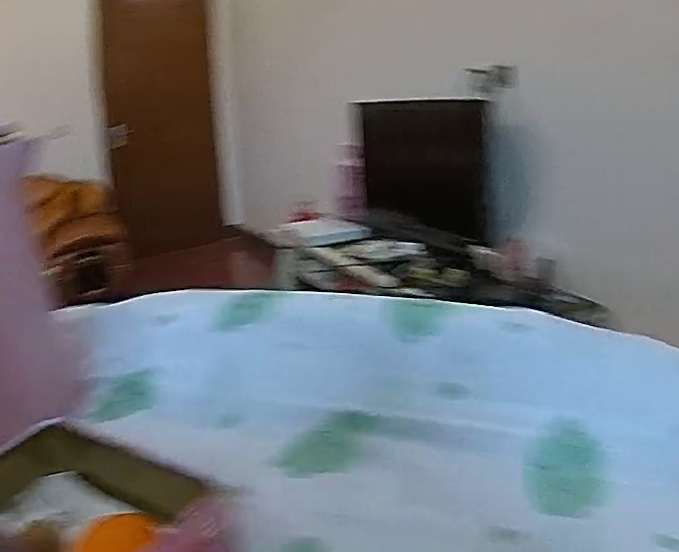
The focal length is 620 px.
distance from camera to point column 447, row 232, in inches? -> About 76.6 inches.
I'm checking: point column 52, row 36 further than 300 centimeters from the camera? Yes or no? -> yes
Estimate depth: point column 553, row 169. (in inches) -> Looks like 65.0 inches.
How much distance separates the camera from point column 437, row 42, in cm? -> Looks like 204.9 centimeters.
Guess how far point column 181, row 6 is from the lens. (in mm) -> Approximately 4126 millimeters.
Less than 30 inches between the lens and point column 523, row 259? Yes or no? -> no
